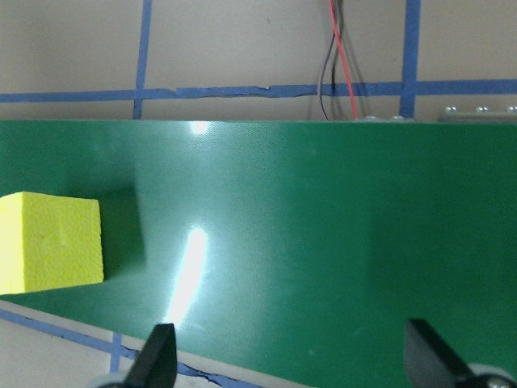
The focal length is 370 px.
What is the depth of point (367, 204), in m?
0.206
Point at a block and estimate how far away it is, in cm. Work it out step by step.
Pixel: (51, 243)
Endpoints: (52, 196), (52, 288)
Apparent size = 288 − 196 = 92 px
Actual size ≈ 5.8 cm
Distance from the camera = focal length × actual size / apparent size = 370 × 5.8 / 92 = 23.3 cm
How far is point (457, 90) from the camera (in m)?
0.251
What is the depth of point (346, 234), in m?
0.209
